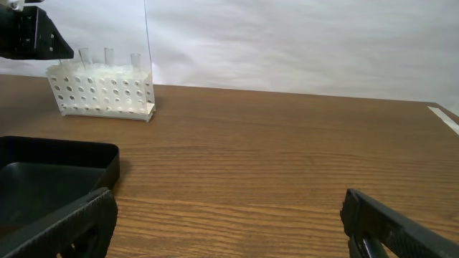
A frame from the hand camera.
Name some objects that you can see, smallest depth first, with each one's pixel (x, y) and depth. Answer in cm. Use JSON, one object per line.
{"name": "black plastic tray", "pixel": [39, 177], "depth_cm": 31.8}
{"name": "white test tube rack", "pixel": [84, 87], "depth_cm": 43.1}
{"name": "clear test tube", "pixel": [109, 52], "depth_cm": 56.9}
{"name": "clear test tube", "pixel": [135, 58], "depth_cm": 57.0}

